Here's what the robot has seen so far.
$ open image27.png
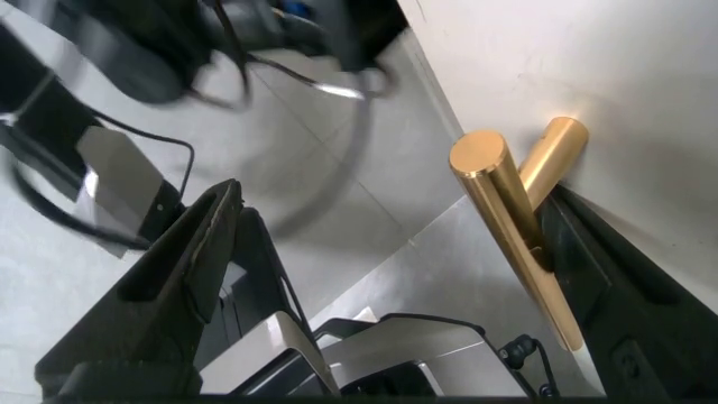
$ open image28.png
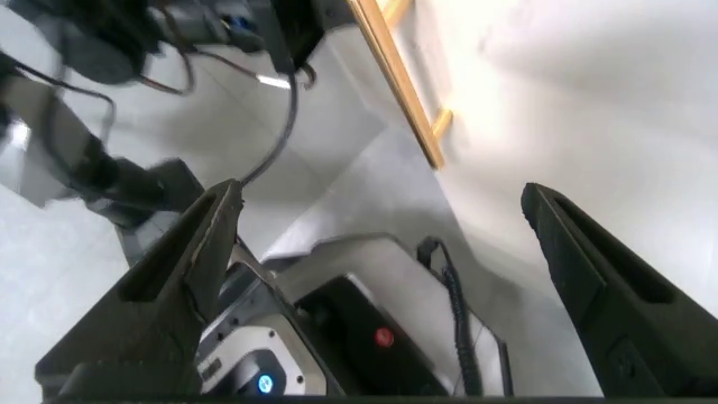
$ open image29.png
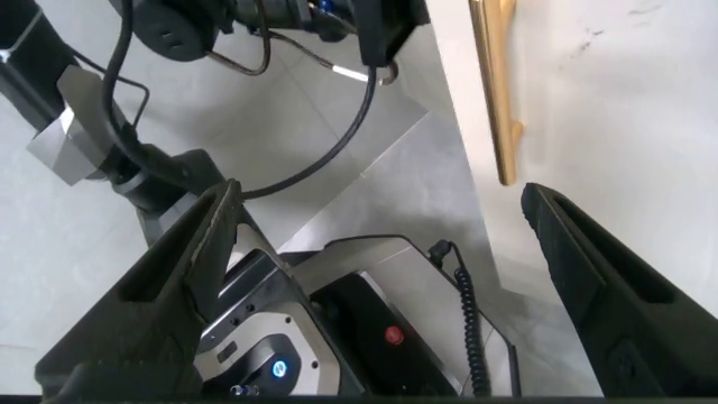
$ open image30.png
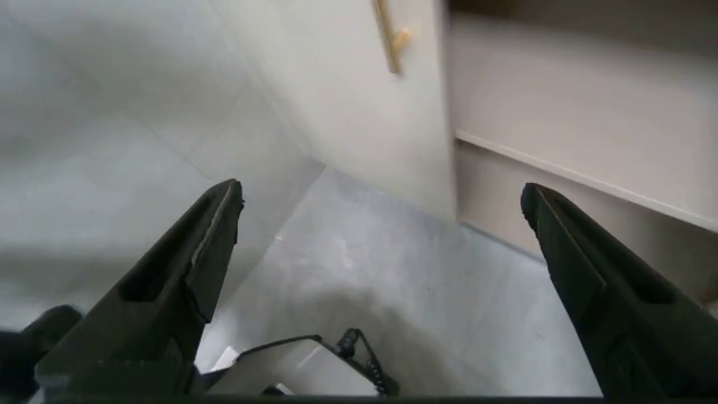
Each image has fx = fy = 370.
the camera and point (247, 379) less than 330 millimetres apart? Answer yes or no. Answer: no
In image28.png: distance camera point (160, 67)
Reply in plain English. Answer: It's roughly 674 millimetres from the lens.
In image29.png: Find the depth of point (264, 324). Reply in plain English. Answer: Close to 530 millimetres.
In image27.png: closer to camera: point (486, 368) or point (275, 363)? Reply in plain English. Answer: Going with point (275, 363).
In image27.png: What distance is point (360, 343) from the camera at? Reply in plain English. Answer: The depth is 628 millimetres.
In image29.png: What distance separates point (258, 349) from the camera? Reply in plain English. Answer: Estimated at 522 millimetres.
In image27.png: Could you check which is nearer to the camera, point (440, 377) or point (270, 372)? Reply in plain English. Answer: Going with point (270, 372).
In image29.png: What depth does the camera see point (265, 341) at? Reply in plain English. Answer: About 526 millimetres.
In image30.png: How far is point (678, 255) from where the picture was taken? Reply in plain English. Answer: I'd say 616 millimetres.
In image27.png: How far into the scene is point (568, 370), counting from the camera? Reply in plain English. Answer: The depth is 613 millimetres.
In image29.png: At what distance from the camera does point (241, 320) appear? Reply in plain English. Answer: 530 millimetres.
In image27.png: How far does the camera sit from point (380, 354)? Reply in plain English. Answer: I'd estimate 603 millimetres.
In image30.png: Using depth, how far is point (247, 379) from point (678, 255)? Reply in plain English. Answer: Straight line: 769 millimetres.
